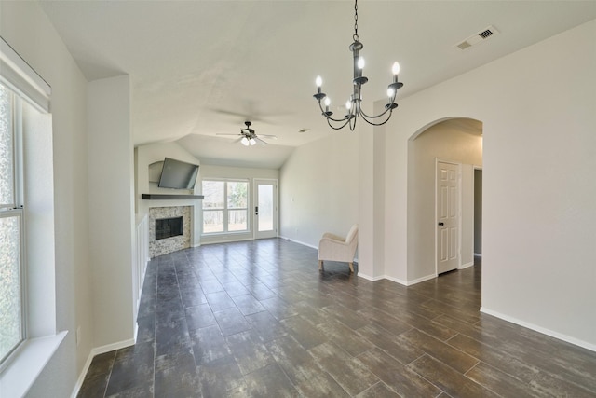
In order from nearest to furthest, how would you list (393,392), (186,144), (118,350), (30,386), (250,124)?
1. (30,386)
2. (393,392)
3. (118,350)
4. (250,124)
5. (186,144)

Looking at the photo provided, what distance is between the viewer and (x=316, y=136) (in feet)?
20.1

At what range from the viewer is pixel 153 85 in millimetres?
2592

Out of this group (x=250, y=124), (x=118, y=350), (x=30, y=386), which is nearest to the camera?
(x=30, y=386)

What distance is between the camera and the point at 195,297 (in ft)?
11.2

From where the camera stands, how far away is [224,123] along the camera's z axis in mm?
4891

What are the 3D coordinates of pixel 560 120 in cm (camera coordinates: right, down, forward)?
(253, -75, 236)

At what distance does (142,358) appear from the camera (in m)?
2.13

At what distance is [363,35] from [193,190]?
606 centimetres

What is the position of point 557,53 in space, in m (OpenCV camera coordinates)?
(2.50, -1.40, 2.36)

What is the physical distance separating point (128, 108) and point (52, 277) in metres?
1.51

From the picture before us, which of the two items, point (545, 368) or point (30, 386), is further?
point (545, 368)

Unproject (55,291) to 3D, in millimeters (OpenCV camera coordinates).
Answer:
(-1470, 558, 1484)

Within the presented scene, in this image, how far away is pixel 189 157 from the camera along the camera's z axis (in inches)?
261

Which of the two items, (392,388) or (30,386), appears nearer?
(30,386)

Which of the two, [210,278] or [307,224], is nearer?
[210,278]

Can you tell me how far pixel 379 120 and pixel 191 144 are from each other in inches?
185

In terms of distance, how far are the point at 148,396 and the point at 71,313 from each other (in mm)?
792

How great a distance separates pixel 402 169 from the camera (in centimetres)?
383

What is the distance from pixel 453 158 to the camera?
4.44 metres

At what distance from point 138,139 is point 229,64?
2.80 metres

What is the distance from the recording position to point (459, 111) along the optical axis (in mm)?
3129

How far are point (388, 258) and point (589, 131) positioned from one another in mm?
2704
